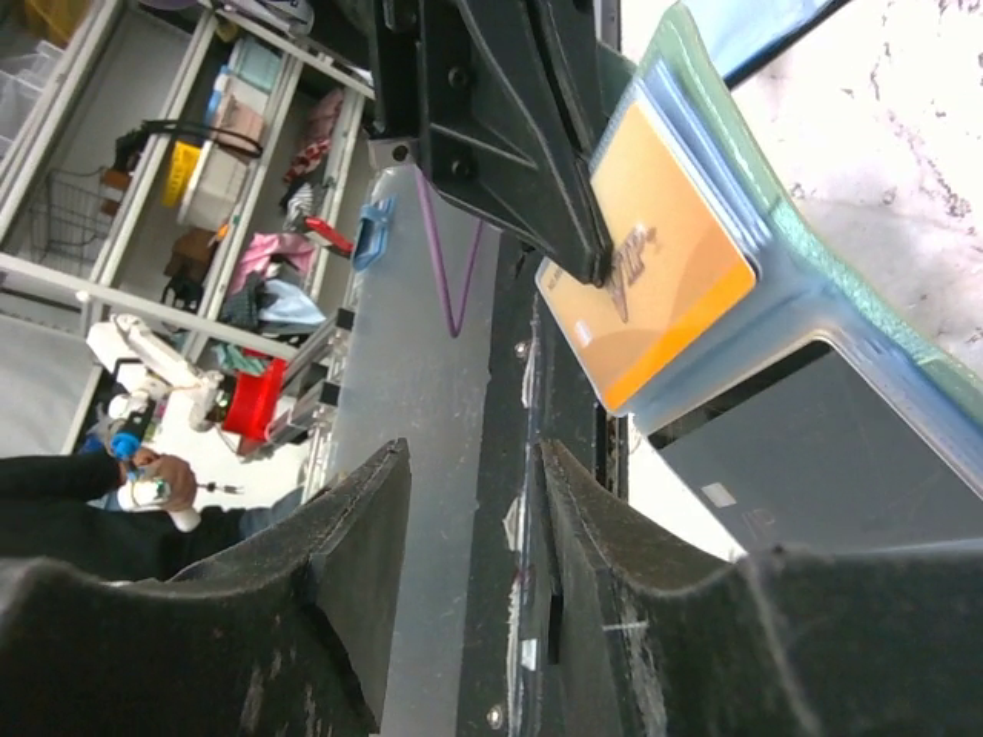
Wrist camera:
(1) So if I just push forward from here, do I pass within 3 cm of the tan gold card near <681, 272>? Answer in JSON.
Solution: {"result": false}
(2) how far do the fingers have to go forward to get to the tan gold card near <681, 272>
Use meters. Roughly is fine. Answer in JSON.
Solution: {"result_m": 0.03}
